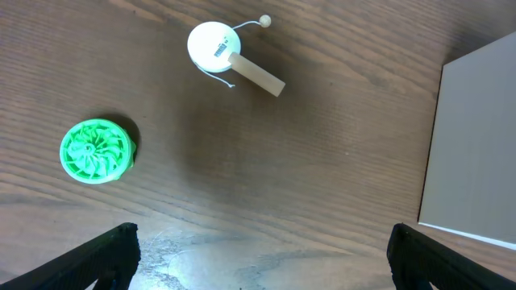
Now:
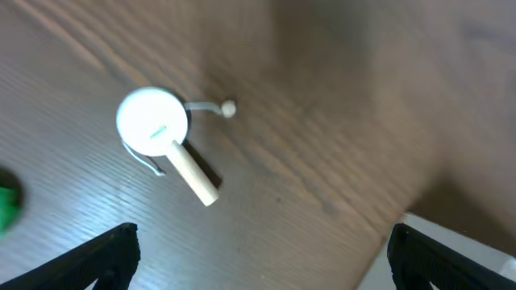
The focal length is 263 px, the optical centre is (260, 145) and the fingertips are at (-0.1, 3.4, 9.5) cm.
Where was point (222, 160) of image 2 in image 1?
[275, 64]
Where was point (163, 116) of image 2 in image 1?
[219, 37]
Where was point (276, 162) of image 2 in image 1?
[318, 53]
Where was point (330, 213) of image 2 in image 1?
[380, 84]
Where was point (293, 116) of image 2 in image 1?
[315, 15]
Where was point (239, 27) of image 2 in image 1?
out of view
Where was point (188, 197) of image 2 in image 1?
[259, 100]
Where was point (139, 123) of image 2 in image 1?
[204, 48]
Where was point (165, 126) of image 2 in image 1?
[223, 44]
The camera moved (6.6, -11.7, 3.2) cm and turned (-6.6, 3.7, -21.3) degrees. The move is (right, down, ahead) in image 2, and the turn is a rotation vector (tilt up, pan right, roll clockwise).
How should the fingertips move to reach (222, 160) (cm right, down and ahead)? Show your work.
Same point in image 1: (275, 64)
Lens distortion: small
Corrected for the turn = (275, 64) rotated by (6.6, -3.7, 21.3) degrees = (294, 39)
Disparity in y = 39 − 160 = -121 px
Pixels from centre = 39 − 145 = -106 px
Depth = (focal length × move down − pixels from centre × move ahead) / disparity = (263 × (-11.7) − (-106) × 3.2) / (-121) = (-3077.1 − (-339.2)) / (-121) = -2737.9 / (-121) = 22.6 cm
Right of the camera = (x − centre x) × depth / focal length = (222 − 260) × 22.6 / 263 = -3.3 cm
Down from the camera = (y − centre y) × depth / focal length = (160 − 145) × 22.6 / 263 = 1.3 cm
From the fingertips = (right, down, depth) − fingertips = (-3.3, 1.3, 22.6) − (-0.1, 3.4, 9.5) = (-3.2, -2.1, 13.1) cm
Between the fingers? no
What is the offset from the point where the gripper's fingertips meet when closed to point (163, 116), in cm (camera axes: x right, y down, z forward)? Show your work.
Same point in image 1: (219, 37)
Lens distortion: small
Corrected for the turn = (219, 37) rotated by (6.6, -3.7, 21.3) degrees = (250, -12)
Disparity in y = -12 − 116 = -128 px
Pixels from centre = -12 − 145 = -157 px
Depth = (focal length × move down − pixels from centre × move ahead) / disparity = (263 × (-11.7) − (-157) × 3.2) / (-128) = (-3077.1 − (-502.4)) / (-128) = -2574.7 / (-128) = 20.1 cm
Right of the camera = (x − centre x) × depth / focal length = (163 − 260) × 20.1 / 263 = -7.4 cm
Down from the camera = (y − centre y) × depth / focal length = (116 − 145) × 20.1 / 263 = -2.2 cm
From the fingertips = (right, down, depth) − fingertips = (-7.4, -2.2, 20.1) − (-0.1, 3.4, 9.5) = (-7.3, -5.6, 10.6) cm
Between the fingers? no
